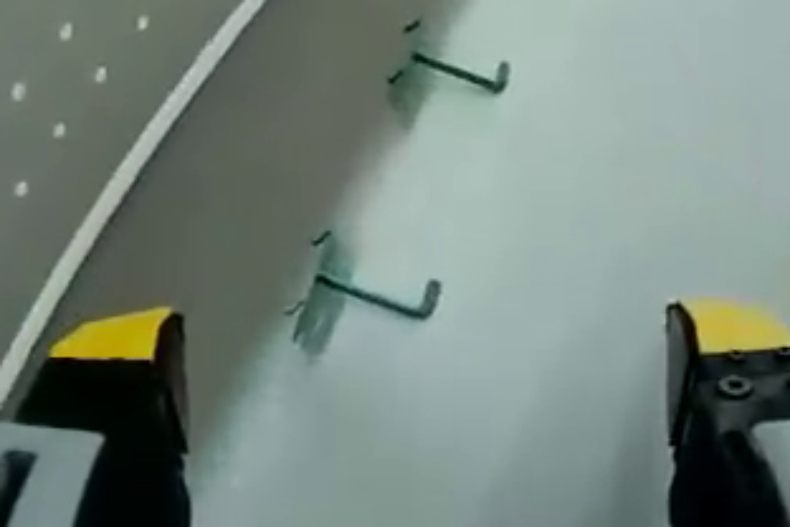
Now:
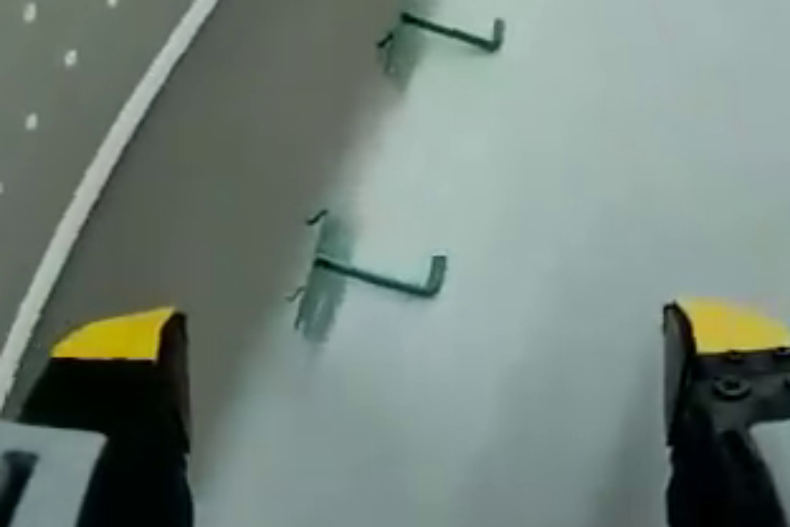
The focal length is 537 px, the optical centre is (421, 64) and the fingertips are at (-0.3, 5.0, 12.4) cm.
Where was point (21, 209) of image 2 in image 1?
[43, 211]
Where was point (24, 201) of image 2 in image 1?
[46, 204]
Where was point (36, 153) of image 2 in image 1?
[61, 160]
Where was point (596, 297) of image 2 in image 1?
[588, 323]
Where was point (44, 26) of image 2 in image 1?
[77, 44]
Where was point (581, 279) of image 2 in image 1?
[578, 306]
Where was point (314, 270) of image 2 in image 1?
[315, 286]
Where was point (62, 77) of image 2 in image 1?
[90, 91]
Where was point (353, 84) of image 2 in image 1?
[359, 123]
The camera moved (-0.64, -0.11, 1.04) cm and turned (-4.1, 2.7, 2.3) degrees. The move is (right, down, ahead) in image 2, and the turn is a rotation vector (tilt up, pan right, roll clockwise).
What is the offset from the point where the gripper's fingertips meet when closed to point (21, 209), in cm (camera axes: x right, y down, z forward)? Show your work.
In image 1: (43, 211)
Lens distortion: too large to triangulate
Depth ≈ 14.1 cm
Right of the camera ≈ -13.7 cm
Down from the camera ≈ 4.9 cm
Offset = (right, down, depth) − fingertips = (-13.7, 4.9, 14.1) − (-0.3, 5.0, 12.4) = (-13.4, -0.1, 1.7) cm
Would the fingertips close on that exact spot? no
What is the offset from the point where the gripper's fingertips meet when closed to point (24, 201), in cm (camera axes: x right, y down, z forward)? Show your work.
In image 1: (46, 204)
Lens distortion: too large to triangulate
Depth ≈ 14.1 cm
Right of the camera ≈ -13.5 cm
Down from the camera ≈ 4.6 cm
Offset = (right, down, depth) − fingertips = (-13.5, 4.6, 14.1) − (-0.3, 5.0, 12.4) = (-13.2, -0.4, 1.7) cm
Would the fingertips close on that exact spot? no
